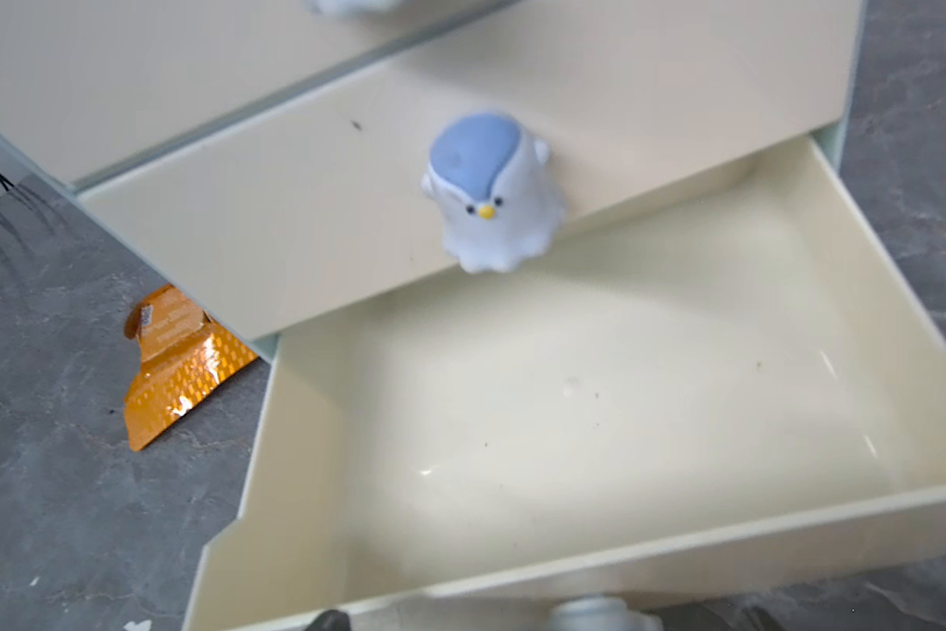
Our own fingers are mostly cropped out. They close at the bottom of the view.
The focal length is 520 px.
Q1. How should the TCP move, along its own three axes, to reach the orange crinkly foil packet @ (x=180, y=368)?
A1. Left by 15.9 cm, down by 2.8 cm and forward by 13.1 cm

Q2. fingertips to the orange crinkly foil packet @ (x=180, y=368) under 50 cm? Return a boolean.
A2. True

